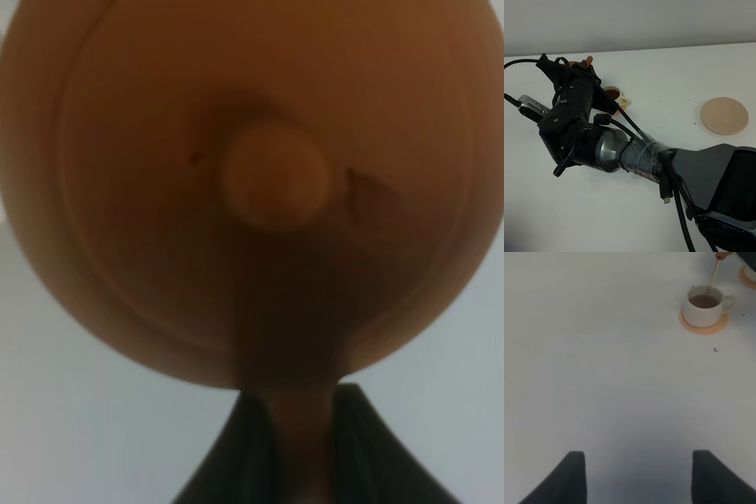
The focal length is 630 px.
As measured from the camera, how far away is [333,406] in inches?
4.08

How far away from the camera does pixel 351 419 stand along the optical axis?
0.10 m

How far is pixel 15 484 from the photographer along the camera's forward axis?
1.084 ft

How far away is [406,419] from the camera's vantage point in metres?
0.32

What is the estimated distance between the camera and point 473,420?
0.32 metres

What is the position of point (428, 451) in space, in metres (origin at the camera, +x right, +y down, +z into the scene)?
(0.091, 0.103, 0.326)

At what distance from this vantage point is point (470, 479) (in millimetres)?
323

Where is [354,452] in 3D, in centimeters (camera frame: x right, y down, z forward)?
(1.5, 2.9, 9.0)

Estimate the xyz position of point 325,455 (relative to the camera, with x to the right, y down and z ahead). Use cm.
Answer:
(1.2, 3.3, 10.2)

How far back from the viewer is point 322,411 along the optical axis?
0.338ft

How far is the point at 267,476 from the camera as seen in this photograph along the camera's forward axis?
9.3 cm

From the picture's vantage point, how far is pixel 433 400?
1.049ft
